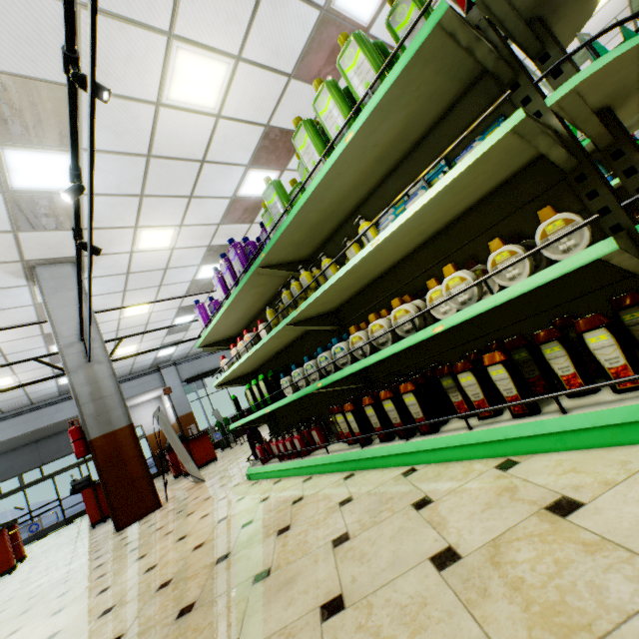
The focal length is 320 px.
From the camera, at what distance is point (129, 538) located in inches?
166

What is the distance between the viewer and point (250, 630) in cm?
124

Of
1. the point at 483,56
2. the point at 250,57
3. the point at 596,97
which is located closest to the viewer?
the point at 596,97

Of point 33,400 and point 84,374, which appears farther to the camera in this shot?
point 33,400

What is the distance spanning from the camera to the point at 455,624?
861 mm

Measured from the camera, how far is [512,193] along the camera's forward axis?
1.83 metres

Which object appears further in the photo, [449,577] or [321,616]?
[321,616]

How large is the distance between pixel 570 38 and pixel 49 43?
462 centimetres

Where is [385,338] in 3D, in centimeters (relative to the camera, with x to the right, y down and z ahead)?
(43, 13, 209)

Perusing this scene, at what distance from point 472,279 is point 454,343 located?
818 mm

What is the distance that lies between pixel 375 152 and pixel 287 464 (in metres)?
2.94

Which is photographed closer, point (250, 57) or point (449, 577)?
point (449, 577)

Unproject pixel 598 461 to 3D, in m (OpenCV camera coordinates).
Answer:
(1.08, 0.55, 1.23)

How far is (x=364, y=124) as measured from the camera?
1751mm

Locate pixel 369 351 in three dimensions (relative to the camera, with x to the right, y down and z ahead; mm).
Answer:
(351, 226, 2223)

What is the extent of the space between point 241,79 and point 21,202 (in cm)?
370

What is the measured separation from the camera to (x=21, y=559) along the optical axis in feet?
24.9

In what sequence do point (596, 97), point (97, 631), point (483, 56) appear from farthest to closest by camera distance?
point (97, 631) > point (483, 56) > point (596, 97)

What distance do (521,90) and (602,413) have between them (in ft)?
5.36

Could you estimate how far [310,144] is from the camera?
7.09 feet

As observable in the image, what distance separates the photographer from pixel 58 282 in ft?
20.1

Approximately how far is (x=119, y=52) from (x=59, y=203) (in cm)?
261

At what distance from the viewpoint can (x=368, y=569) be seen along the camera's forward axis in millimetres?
1258
